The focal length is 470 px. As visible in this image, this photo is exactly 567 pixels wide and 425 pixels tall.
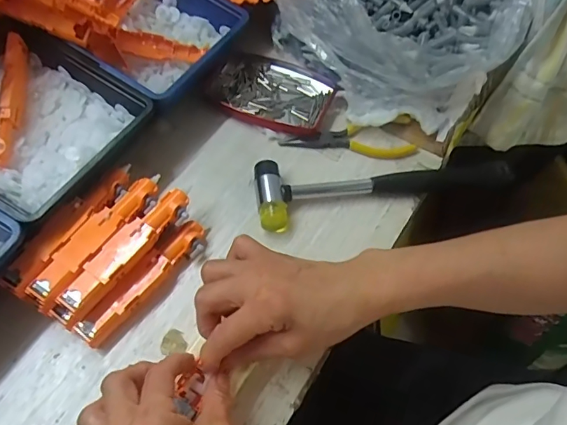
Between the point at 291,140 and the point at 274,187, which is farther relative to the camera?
the point at 291,140

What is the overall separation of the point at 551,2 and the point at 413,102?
13.8cm

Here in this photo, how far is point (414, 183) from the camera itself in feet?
1.398

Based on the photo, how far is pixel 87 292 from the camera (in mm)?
332

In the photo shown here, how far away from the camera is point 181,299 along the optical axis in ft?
1.214

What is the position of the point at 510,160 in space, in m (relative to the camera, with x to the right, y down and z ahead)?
(0.271, -0.062, 0.557)

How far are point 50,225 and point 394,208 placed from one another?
28.4cm

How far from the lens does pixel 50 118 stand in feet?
1.333

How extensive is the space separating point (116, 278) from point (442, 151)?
0.316 m

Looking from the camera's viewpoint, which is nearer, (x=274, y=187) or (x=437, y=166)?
(x=274, y=187)

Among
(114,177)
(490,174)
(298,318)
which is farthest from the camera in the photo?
(490,174)

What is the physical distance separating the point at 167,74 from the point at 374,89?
0.203 meters

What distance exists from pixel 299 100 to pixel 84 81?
0.202 m

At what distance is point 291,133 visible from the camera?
0.449 m

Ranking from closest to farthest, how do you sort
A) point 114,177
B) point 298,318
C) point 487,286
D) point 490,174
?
point 298,318 → point 487,286 → point 114,177 → point 490,174

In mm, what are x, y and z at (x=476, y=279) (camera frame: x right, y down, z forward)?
(130, 45, 313)

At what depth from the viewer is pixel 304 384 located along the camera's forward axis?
0.340 metres

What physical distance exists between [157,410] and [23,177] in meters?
0.232

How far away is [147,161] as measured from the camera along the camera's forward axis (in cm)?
44.1

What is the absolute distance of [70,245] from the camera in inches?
13.68

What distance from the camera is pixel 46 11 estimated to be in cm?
39.4

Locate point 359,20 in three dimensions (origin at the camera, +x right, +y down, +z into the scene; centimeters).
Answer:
(7.0, -17.6, 43.0)
